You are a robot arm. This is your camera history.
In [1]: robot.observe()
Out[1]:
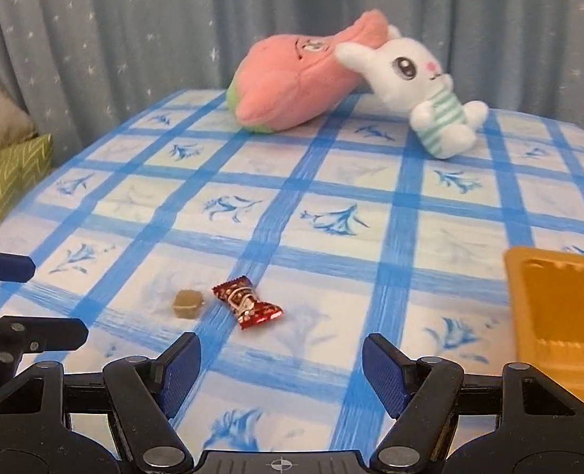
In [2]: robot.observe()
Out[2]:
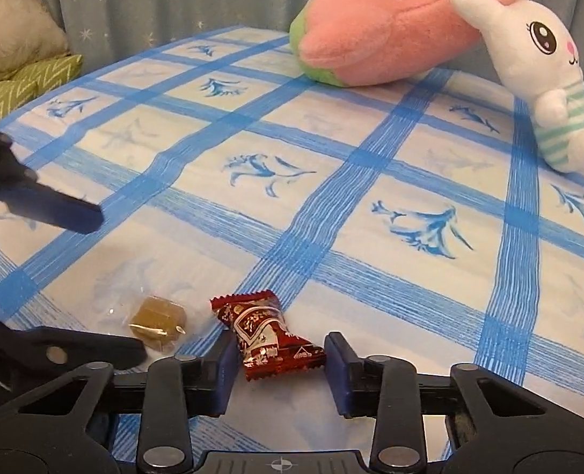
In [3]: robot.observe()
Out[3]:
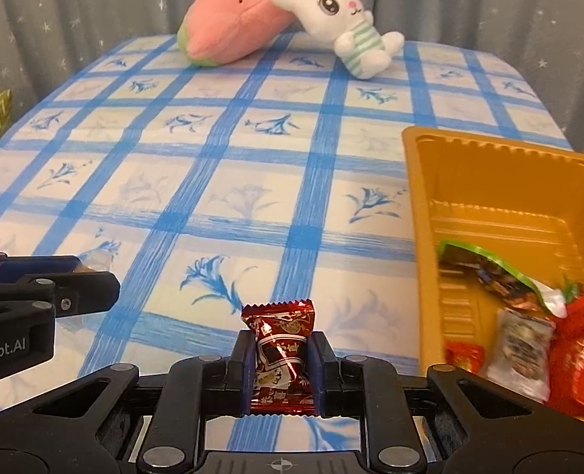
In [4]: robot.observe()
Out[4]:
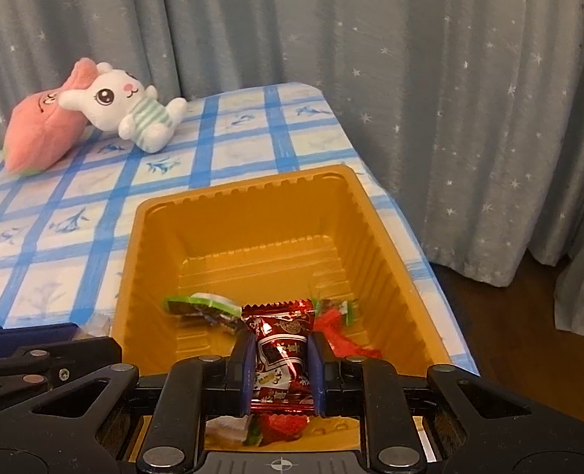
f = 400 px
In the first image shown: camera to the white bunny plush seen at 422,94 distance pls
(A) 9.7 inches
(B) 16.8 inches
(B) 16.8 inches

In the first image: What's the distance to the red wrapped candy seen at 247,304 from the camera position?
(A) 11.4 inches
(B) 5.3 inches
(A) 11.4 inches

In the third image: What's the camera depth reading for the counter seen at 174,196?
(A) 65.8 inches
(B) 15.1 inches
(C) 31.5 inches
(B) 15.1 inches

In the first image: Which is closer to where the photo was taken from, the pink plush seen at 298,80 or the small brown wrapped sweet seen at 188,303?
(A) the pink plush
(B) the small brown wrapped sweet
(B) the small brown wrapped sweet

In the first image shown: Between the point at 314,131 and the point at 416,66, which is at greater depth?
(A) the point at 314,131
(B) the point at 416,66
(A) the point at 314,131

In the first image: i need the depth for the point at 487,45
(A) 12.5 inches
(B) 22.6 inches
(B) 22.6 inches

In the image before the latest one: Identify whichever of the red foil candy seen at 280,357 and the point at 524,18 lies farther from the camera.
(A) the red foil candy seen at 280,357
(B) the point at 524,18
(B) the point at 524,18

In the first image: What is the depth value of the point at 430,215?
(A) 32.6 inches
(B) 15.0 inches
(B) 15.0 inches

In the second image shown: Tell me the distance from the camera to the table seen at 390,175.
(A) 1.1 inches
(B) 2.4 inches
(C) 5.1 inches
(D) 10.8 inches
(D) 10.8 inches

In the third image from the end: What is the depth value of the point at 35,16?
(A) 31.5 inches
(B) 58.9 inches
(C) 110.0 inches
(A) 31.5 inches

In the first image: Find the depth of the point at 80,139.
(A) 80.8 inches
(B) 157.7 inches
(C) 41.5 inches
(C) 41.5 inches

